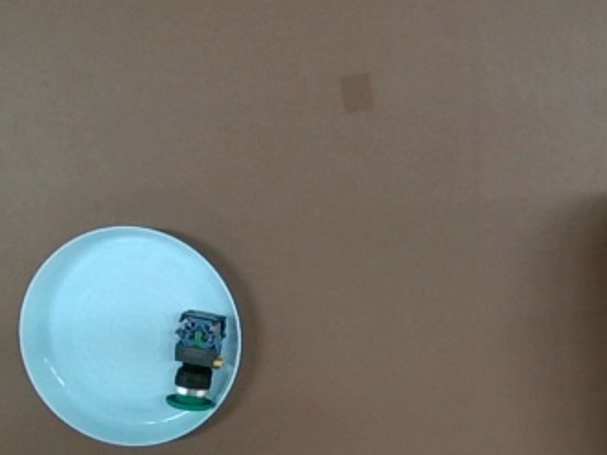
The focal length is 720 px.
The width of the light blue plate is 0.184 meters.
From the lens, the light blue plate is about 0.600 meters away.
